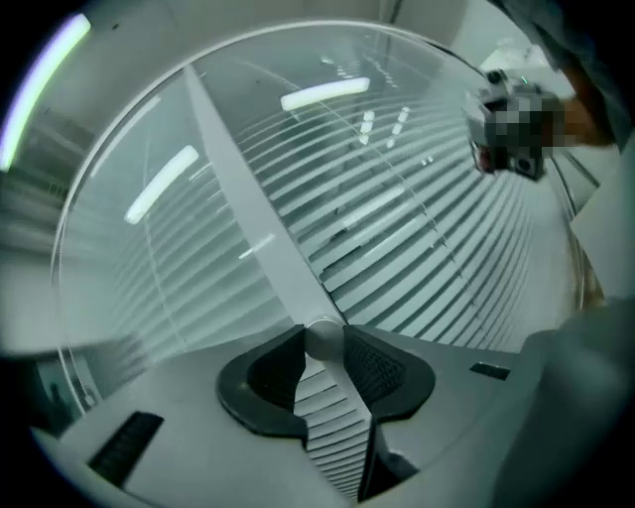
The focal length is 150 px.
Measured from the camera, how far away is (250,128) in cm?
18.7

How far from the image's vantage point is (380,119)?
18.7 centimetres

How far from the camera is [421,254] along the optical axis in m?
0.16

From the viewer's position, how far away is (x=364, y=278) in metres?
0.16
